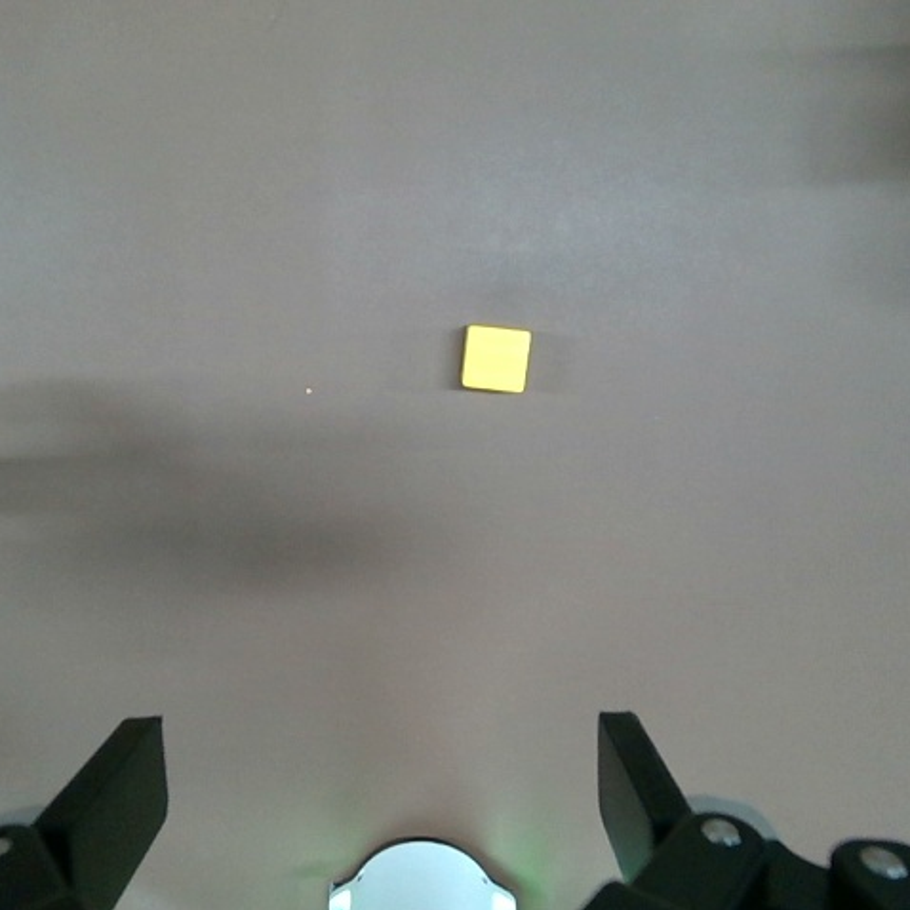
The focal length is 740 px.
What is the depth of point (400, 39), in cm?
58.0
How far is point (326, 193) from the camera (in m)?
0.606
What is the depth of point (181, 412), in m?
0.646
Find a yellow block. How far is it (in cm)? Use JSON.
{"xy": [495, 351], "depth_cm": 58.5}
